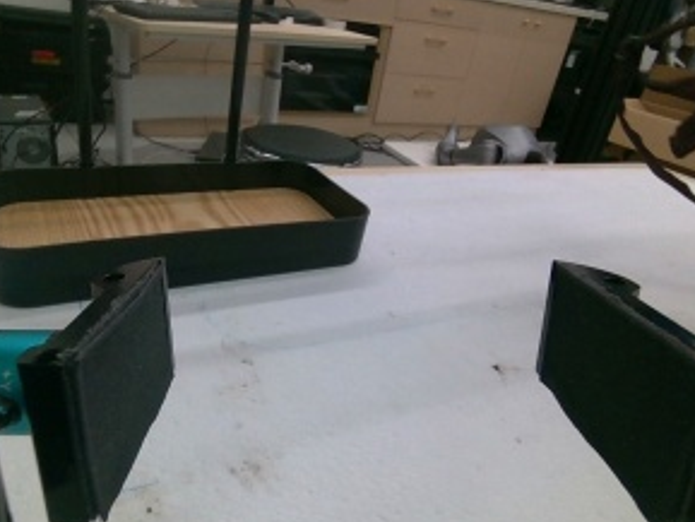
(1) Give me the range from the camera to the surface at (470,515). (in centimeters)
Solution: roughly 17.8 centimeters
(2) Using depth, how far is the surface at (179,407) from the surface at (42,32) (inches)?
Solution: roughly 108.9 inches
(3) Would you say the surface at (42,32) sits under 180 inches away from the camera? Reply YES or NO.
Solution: YES
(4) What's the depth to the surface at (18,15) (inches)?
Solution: roughly 89.2 inches
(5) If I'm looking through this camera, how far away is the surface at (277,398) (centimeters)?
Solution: roughly 21.0 centimeters
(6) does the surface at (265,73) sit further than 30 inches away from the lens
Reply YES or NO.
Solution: YES
